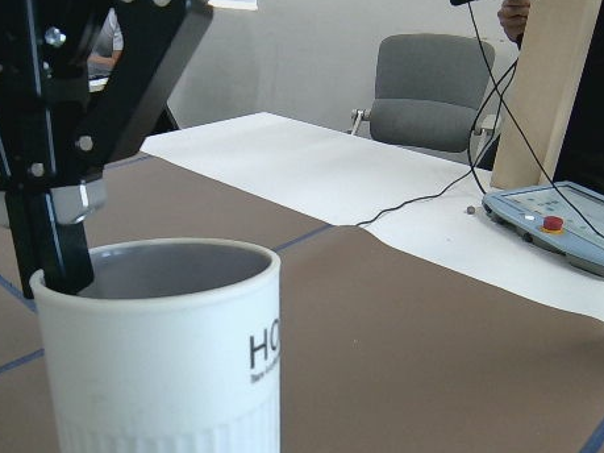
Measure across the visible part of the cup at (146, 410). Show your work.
Real span: about 8.2 cm
Opposite edges: (55, 410), (278, 410)
Span in pixels = 278 - 55 = 223 px
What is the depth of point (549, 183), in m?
1.178
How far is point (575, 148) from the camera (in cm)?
139.4
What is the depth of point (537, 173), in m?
1.182
